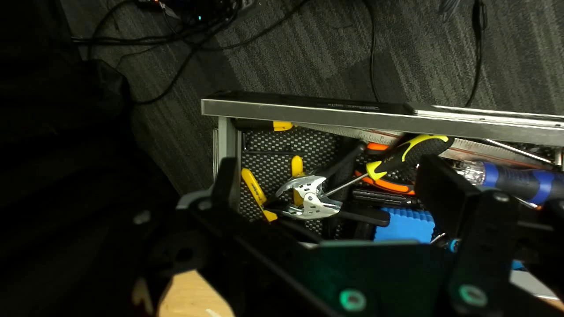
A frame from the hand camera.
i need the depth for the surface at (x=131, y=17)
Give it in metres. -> 1.28m.
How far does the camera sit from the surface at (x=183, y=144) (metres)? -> 1.40m.
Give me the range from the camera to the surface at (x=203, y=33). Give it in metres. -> 1.25m.
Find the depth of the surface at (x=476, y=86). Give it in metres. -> 1.15m.
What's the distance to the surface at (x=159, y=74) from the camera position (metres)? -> 1.33m.
